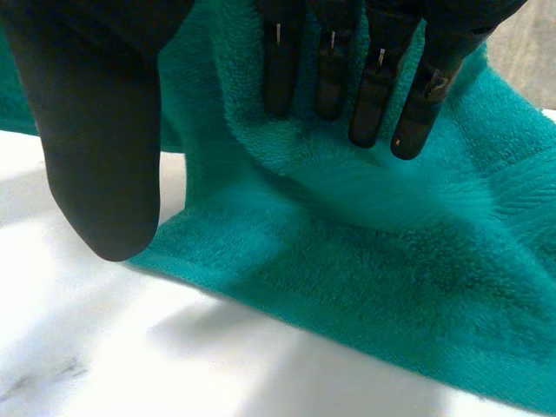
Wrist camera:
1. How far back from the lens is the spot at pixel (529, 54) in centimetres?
51.8 centimetres
